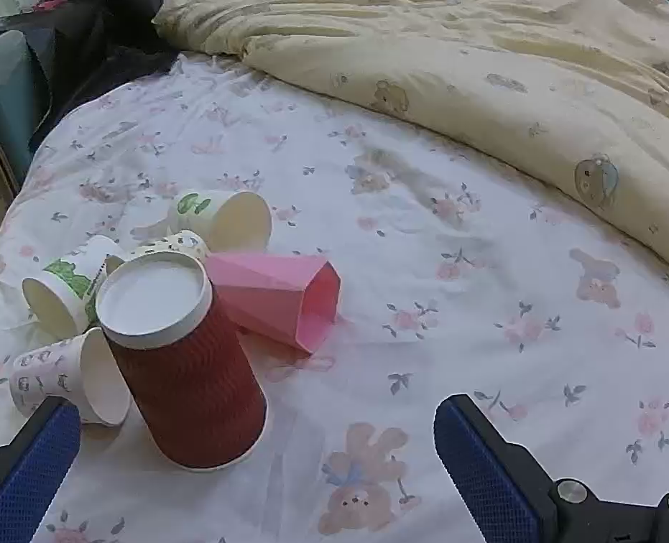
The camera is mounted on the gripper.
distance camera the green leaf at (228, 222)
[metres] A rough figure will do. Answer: 0.36
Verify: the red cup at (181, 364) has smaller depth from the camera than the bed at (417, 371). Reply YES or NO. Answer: YES
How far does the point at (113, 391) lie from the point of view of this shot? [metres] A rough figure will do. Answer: 0.27
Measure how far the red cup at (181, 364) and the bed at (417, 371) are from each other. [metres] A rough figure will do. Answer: 0.18
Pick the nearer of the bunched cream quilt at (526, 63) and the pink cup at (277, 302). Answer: pink cup
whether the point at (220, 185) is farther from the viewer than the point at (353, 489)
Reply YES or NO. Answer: YES
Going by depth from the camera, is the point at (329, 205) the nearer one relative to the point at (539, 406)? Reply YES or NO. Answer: NO
